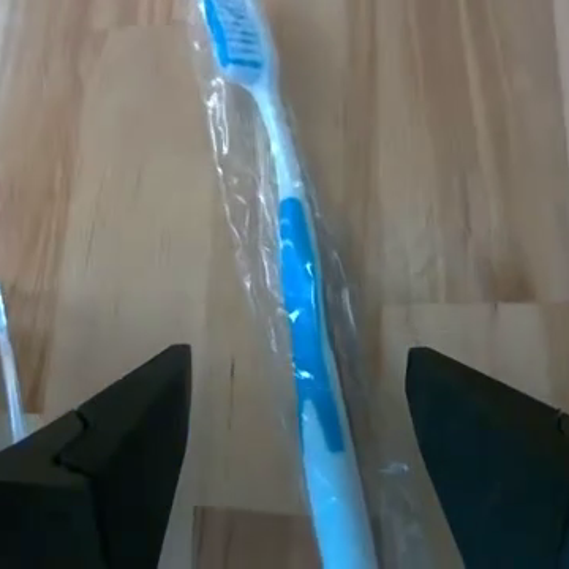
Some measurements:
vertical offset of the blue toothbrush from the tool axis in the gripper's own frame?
6.2 cm up.
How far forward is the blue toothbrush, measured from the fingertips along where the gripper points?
Around 3.8 cm.
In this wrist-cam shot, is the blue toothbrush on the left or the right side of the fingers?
Left.
